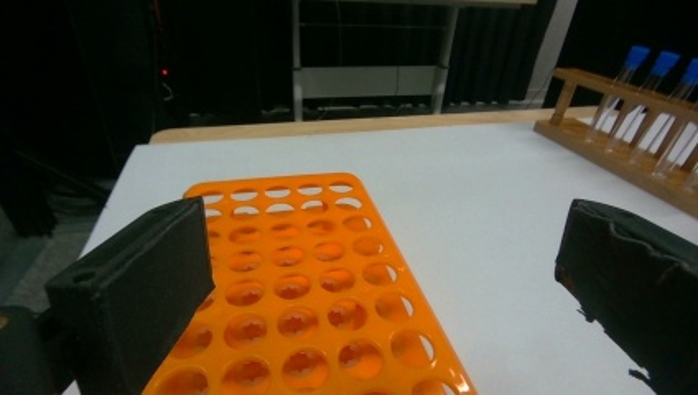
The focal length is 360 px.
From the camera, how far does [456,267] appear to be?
26.4 centimetres

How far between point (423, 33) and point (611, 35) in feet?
3.458

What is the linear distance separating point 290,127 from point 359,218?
330 millimetres

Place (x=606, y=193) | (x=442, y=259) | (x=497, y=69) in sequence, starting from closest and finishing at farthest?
(x=442, y=259), (x=606, y=193), (x=497, y=69)

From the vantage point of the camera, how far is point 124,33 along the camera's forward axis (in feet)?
3.768

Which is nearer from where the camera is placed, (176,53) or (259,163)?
(259,163)

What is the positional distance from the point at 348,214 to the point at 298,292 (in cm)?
6.6

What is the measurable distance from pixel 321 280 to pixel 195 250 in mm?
110

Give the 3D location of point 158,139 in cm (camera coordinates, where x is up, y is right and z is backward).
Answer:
(7.9, -25.3, -47.4)

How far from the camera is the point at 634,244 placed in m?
0.067

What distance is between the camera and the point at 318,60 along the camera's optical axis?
1965mm

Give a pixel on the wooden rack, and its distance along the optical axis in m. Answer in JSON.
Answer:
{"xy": [626, 155], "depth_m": 0.413}

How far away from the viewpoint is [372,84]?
1.849m

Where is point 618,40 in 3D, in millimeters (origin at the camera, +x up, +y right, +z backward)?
(543, 924, -1218)

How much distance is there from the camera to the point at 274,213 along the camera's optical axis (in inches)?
9.09

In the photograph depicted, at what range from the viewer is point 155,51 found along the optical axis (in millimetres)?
1284

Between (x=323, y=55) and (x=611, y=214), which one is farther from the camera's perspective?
(x=323, y=55)

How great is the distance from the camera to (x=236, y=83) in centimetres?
169.4
